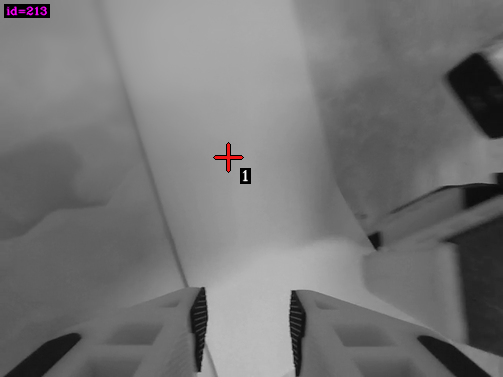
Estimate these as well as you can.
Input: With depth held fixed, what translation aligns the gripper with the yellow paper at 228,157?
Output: Adjust 9 mm to the left and 25 mm up.
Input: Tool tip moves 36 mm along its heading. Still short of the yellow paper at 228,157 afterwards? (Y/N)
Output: Y
